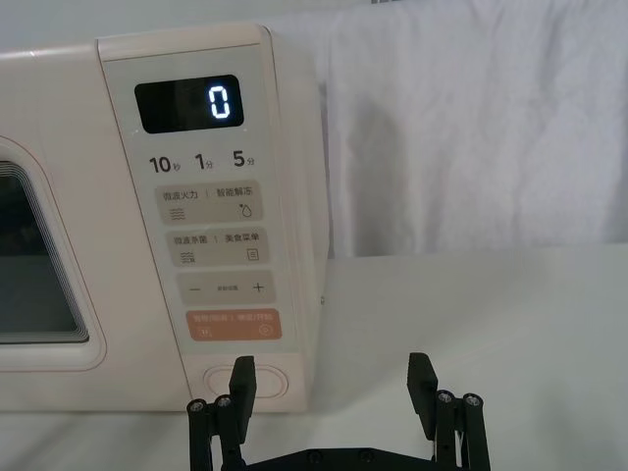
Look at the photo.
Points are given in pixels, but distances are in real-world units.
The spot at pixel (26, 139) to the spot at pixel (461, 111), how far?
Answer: 47.5 centimetres.
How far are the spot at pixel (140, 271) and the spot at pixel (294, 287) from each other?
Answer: 9.3 centimetres.
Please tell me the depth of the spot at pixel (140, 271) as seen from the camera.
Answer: 23.1 centimetres.
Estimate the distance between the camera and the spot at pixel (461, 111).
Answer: 50.6 centimetres.
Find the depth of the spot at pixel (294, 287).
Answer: 23.1 centimetres.
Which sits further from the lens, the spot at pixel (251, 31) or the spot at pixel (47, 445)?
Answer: The spot at pixel (47, 445).
